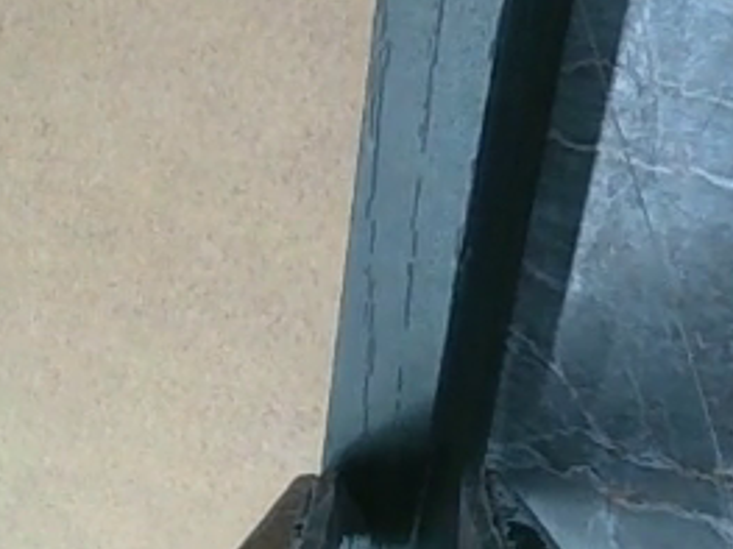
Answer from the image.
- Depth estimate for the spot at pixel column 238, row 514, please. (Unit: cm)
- It's roughly 17.4 centimetres from the lens.
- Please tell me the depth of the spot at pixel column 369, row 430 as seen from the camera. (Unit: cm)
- Somewhere near 15.4 centimetres.
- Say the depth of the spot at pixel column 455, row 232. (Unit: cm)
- The depth is 13.6 centimetres.
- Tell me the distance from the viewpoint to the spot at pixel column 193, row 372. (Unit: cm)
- It's 16.9 centimetres away.
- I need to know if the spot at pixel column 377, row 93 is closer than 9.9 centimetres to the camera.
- no
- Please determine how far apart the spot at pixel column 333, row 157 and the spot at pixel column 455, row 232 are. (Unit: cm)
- Approximately 1.8 centimetres.
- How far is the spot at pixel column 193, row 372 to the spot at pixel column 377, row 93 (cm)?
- It's about 5.3 centimetres.
